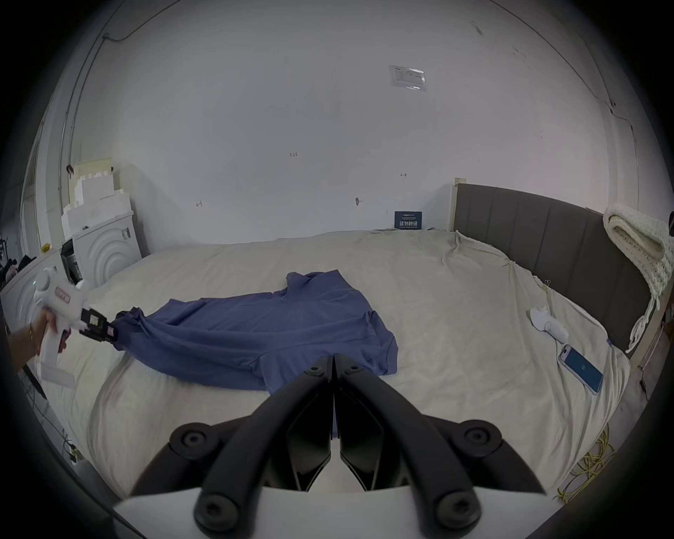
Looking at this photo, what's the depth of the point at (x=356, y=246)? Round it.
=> 33 in
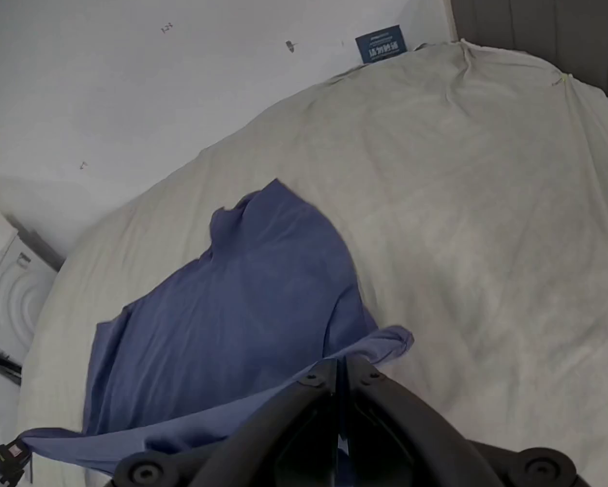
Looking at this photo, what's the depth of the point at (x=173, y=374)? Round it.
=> 14 in
